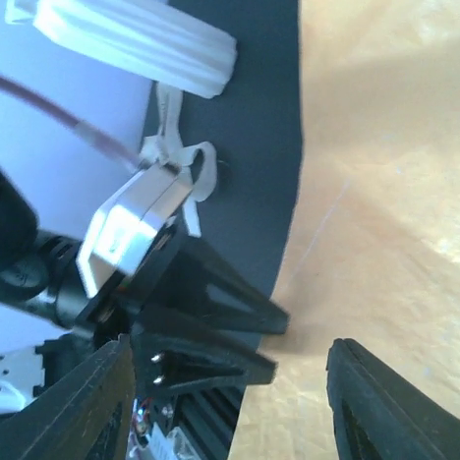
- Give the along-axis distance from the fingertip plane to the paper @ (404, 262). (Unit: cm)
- Approx. 13.6 centimetres.
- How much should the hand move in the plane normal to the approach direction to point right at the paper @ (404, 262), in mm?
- Right 110 millimetres, down 54 millimetres.
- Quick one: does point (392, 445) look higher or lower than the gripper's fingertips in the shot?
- Lower.
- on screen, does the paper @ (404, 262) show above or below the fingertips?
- Above.
